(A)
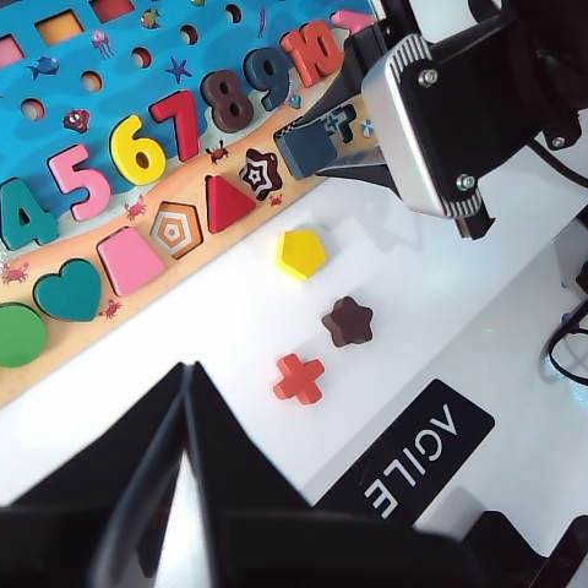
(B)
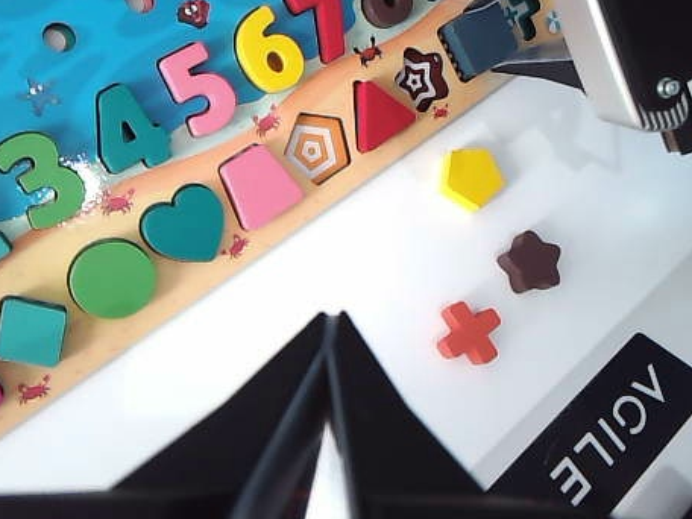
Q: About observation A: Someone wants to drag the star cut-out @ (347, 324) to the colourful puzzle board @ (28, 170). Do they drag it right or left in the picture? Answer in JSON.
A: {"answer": "left"}
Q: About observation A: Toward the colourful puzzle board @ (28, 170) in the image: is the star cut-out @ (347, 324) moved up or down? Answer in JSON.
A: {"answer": "up"}
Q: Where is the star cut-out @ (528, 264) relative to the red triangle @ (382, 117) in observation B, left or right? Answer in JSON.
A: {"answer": "right"}
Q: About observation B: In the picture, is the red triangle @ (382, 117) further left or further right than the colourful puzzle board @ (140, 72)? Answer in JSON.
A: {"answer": "right"}
